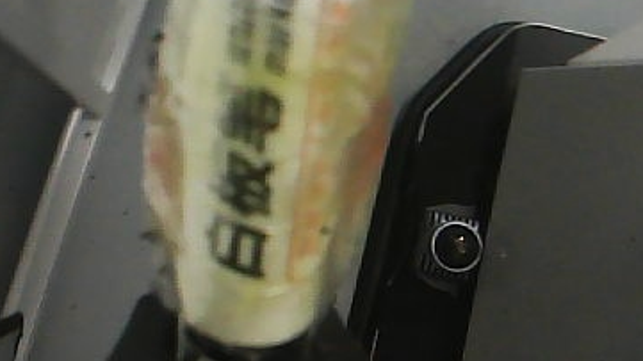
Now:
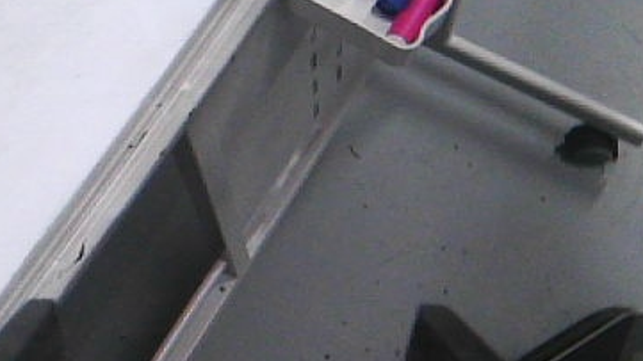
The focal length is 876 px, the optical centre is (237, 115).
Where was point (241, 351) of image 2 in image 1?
[139, 162]
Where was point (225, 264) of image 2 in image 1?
[80, 110]
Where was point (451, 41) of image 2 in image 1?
out of view
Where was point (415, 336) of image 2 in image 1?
on the gripper
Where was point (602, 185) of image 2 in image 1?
out of view
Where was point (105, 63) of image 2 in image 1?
out of view
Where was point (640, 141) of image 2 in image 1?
out of view
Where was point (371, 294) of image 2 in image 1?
hidden
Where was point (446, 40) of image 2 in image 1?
out of view
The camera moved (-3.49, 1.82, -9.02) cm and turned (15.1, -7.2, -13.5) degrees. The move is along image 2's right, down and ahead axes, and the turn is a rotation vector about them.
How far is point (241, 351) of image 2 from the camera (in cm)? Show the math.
Match in image 1: (139, 162)
Lens distortion: small
Without the rotation = (139, 162) rotated by (-15.1, 7.2, 13.5) degrees = (210, 387)
Parallax in y = 387 − 351 = 36 px
Pixels from centre = 387 − 115 = 272 px
Depth = (focal length × move down − pixels from centre × move ahead) ÷ parallax = (876 × 1.82 − 272 × (-9.02)) ÷ 36 = (1594.32 − (-2453.44)) ÷ 36 = 4047.76 ÷ 36 = 112.4 cm
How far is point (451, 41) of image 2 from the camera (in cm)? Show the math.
Match in image 1: out of view, so can't triangulate
Estimated depth ≈ 118.1 cm
